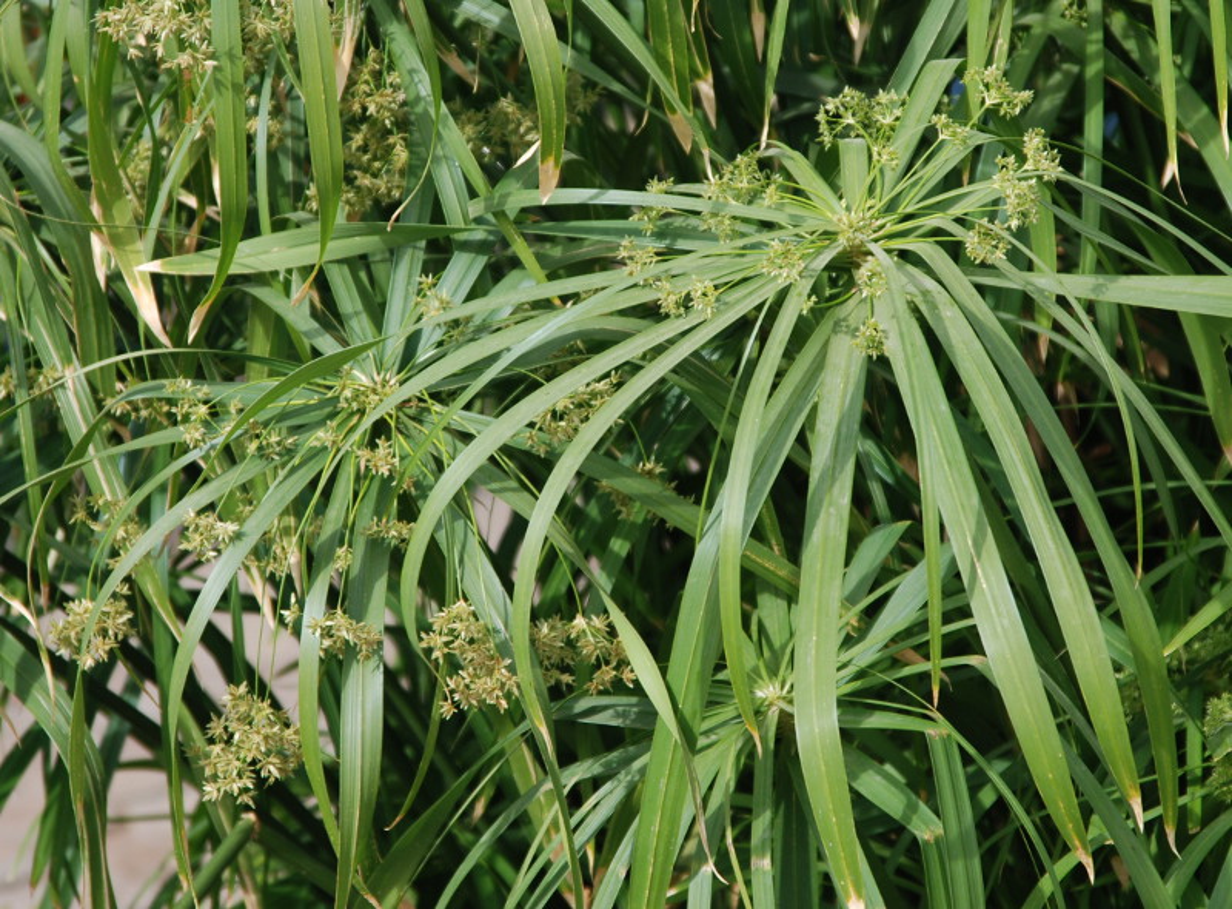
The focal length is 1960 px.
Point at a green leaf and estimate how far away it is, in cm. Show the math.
Location: (302, 247)
Endpoints: (142, 268), (456, 228)
Size in pixels = sqrt((456 - 142)^2 + (268 - 228)^2) = 317 px
Real size ≈ 10.5 cm
Depth = focal length * real size / size in pixels = 1960 * 10.5 / 317 = 64.9 cm
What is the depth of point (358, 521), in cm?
62.1
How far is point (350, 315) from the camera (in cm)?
68.5
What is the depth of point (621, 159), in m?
0.82
